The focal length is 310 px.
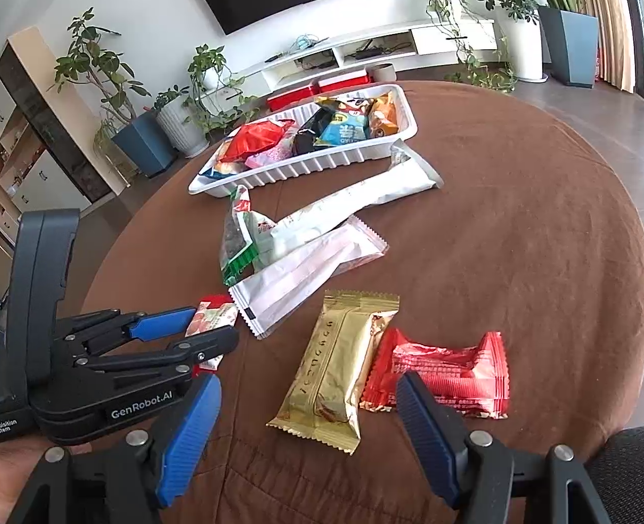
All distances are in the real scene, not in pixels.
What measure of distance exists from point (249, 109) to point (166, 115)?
0.60 metres

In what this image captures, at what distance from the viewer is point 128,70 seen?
1.69 meters

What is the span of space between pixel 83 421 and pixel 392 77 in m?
2.10

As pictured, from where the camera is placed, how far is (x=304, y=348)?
6.92 inches

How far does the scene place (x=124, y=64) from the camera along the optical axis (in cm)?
165.0

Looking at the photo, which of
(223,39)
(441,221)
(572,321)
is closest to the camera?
(572,321)

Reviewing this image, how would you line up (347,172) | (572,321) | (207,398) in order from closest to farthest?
1. (207,398)
2. (572,321)
3. (347,172)

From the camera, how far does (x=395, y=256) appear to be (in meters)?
0.20

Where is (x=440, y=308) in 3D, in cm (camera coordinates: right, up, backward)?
(6.6, -2.5, -16.3)

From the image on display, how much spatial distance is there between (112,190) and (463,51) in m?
3.03

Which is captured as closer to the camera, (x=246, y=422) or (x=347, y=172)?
(x=246, y=422)

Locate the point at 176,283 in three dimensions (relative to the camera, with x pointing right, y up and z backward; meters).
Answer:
(-0.143, -0.018, -0.281)

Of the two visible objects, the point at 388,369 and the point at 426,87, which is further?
the point at 426,87

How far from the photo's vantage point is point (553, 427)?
9.6 centimetres

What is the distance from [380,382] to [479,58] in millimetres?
2012

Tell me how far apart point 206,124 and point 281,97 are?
1.820 feet

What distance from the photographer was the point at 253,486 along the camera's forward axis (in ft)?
0.41

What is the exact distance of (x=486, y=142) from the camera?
0.26 meters

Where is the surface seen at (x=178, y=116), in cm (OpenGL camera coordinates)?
(-98.1, 105.5, -184.3)

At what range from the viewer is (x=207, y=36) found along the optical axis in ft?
5.37

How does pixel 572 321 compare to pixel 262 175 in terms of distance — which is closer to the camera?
pixel 572 321

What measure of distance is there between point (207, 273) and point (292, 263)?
0.11 m

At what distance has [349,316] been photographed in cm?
15.9
